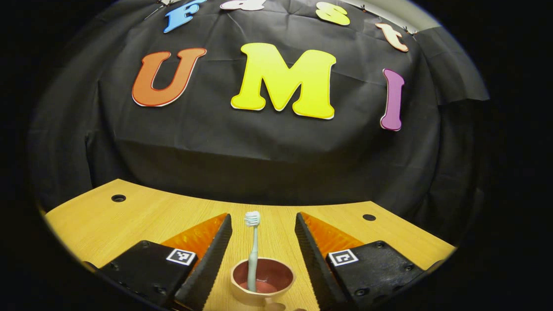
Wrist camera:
Input: How far from pixel (276, 182) is pixel (355, 111) (millimeters)?
Output: Approximately 385mm.
Input: Give me the range from the camera to pixel (276, 182). (Unit: millimeters)
Output: Approximately 488mm.
Input: Tell me how far into the scene pixel (350, 53) sits, measured from the camera. (Unit: millimeters)
Output: Approximately 471mm.
